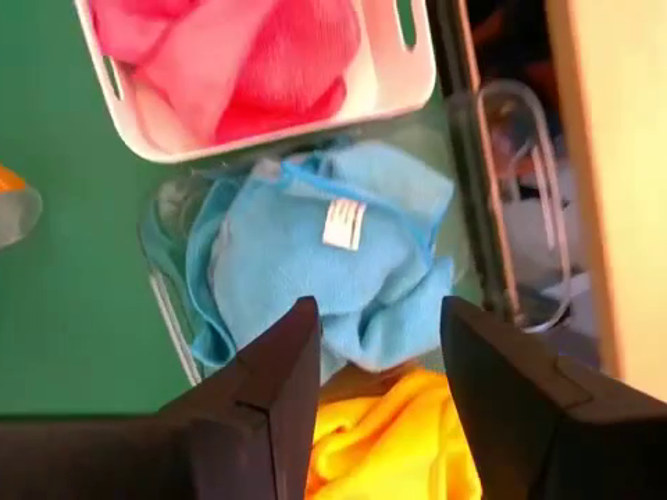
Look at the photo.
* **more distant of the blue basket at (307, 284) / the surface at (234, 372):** The blue basket at (307, 284)
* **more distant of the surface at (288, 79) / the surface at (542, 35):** The surface at (542, 35)
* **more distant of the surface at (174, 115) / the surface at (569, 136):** The surface at (569, 136)
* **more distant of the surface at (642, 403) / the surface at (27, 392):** The surface at (27, 392)
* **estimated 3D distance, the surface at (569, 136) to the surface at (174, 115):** 346 mm
